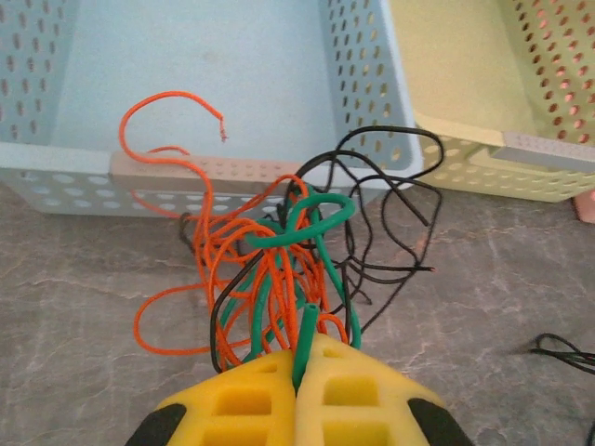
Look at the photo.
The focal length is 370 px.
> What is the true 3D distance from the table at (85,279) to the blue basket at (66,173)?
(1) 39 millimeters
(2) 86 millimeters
(2) 86 millimeters
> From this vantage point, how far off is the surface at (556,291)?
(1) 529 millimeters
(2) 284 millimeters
(2) 284 millimeters
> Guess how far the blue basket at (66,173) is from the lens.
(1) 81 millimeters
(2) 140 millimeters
(2) 140 millimeters
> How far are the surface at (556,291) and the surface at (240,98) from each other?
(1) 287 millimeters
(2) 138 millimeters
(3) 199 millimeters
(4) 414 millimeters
(1) 287 millimeters
